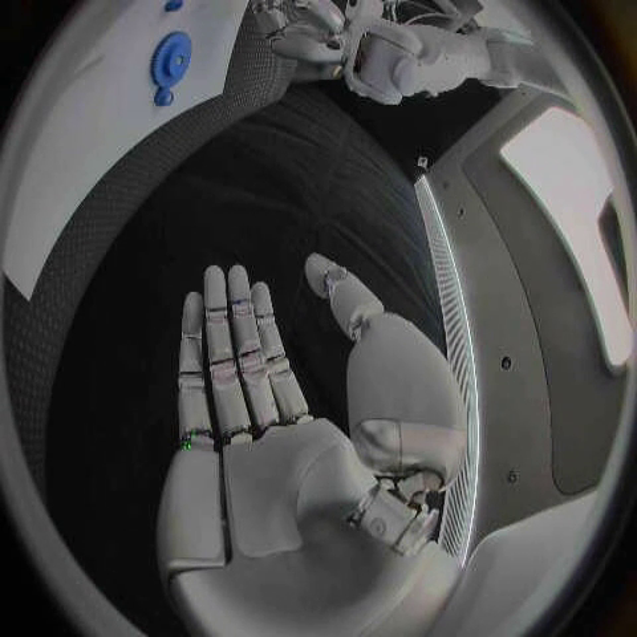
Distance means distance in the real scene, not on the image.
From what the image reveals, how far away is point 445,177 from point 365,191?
1940 millimetres

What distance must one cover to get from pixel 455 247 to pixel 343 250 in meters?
1.75

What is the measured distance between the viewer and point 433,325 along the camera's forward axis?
1.45 metres

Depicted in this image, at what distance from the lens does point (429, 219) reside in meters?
2.14

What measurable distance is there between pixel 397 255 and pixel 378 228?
249 mm

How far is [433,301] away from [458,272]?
504 mm

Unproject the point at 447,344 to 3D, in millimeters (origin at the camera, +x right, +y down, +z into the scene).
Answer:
(1317, 212, 1448)

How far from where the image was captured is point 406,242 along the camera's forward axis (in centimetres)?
157.4

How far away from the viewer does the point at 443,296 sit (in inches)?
65.04

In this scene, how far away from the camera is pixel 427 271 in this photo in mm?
1715

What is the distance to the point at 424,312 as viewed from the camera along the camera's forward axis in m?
1.40

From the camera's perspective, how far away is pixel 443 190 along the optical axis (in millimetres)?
2003

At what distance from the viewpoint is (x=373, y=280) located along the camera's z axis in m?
1.10

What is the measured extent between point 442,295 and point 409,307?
2.627 feet

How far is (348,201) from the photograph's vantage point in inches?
45.42

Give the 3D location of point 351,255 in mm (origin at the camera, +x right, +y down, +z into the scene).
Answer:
(224, -295, 1023)

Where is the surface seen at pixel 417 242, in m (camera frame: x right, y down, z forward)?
(1.181, -0.684, 1.755)
